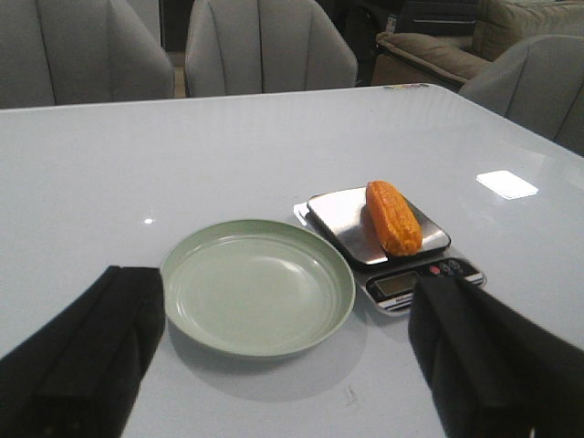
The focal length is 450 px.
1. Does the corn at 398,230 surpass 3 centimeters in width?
yes
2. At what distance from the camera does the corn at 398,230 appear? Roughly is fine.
47 centimeters
